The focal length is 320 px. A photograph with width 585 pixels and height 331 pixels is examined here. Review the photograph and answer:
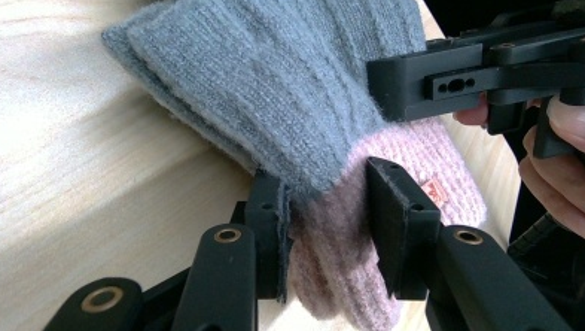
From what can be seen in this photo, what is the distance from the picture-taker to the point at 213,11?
8.1 cm

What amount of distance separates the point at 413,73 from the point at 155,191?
0.322 ft

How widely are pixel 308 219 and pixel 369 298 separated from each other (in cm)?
2.9

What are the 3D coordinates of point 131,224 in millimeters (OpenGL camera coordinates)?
(-51, -19, -104)

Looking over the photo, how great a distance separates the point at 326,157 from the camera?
0.089 m

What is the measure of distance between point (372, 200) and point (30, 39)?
11.7 cm

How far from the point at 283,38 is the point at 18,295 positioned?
95 millimetres

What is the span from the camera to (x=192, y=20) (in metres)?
0.079

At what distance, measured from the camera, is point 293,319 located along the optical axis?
127 mm

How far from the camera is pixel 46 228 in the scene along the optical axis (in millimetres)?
91

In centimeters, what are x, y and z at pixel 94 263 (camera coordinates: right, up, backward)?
(-5.8, -2.8, -9.5)

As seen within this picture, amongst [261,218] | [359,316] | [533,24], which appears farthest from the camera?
[533,24]

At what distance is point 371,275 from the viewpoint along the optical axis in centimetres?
9.3

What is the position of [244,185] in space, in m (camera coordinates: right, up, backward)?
(-0.019, -0.008, -0.131)

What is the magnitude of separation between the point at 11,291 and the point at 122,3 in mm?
103

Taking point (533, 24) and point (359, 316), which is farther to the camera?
point (533, 24)

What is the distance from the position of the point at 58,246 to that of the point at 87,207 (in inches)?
0.49

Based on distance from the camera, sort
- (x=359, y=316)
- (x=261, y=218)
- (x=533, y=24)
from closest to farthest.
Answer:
(x=261, y=218) < (x=359, y=316) < (x=533, y=24)

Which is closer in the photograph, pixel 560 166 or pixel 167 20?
pixel 167 20

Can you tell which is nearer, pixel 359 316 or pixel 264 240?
pixel 264 240

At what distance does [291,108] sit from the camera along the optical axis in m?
0.086

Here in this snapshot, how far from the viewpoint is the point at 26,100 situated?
97 millimetres

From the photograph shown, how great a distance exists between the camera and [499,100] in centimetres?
11.5
